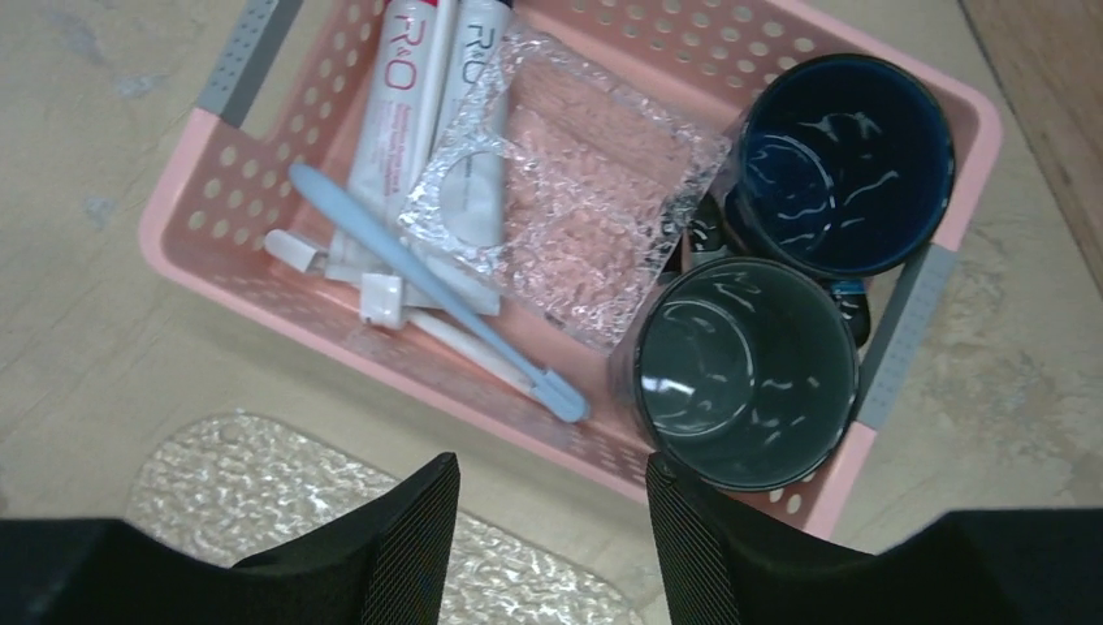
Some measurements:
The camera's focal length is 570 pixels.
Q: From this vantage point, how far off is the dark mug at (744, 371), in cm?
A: Roughly 28.9 centimeters.
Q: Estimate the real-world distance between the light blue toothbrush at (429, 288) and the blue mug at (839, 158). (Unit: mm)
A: It comes to 206 millimeters.
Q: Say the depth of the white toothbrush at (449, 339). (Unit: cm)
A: 28.8 centimeters or so.
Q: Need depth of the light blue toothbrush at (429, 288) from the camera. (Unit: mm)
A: 271 millimeters or so.
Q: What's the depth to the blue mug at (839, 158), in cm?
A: It's roughly 26.9 centimeters from the lens.
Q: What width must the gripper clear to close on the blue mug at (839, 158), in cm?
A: About 8.8 centimeters, judging by the image.
